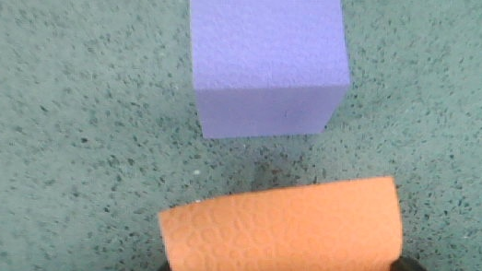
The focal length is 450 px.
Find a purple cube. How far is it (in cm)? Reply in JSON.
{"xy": [270, 49], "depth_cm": 17.1}
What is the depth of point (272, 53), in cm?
17.0
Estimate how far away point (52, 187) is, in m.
0.208
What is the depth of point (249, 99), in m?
0.175
